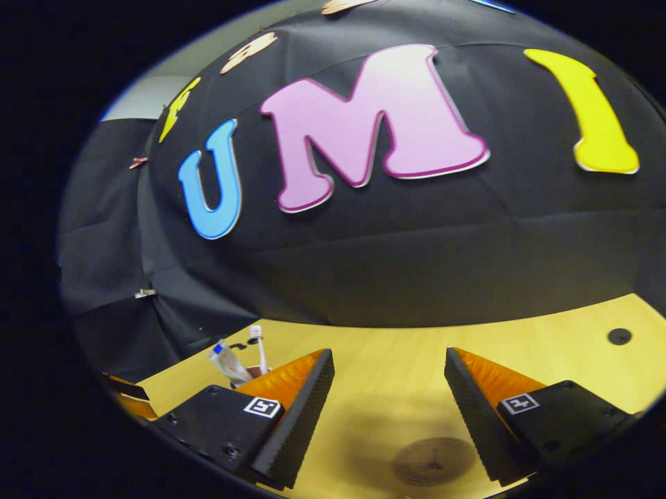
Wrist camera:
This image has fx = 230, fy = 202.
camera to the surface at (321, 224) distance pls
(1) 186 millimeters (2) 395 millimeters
2
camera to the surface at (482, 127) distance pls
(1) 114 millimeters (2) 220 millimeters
2
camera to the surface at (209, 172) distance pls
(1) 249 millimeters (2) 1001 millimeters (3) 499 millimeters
3
